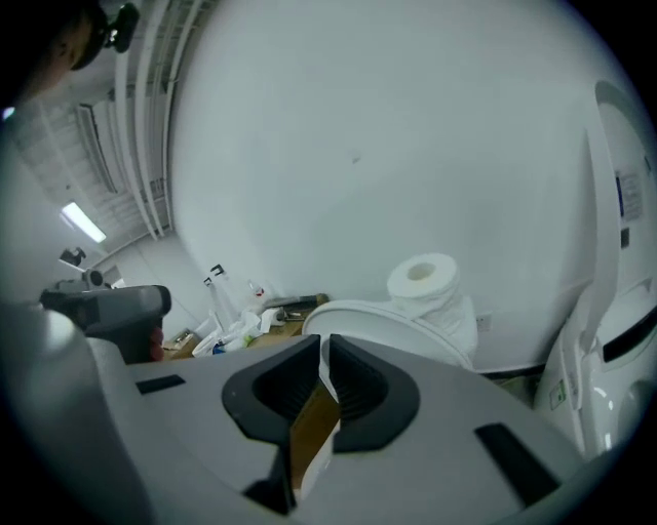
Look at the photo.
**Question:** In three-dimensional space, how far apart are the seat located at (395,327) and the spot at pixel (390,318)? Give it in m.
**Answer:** About 0.017 meters.

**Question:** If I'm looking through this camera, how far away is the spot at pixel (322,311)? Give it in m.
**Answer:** About 0.252 meters.

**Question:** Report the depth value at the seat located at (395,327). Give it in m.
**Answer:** About 0.187 meters.

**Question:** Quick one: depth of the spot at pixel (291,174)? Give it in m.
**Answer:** About 0.494 meters.

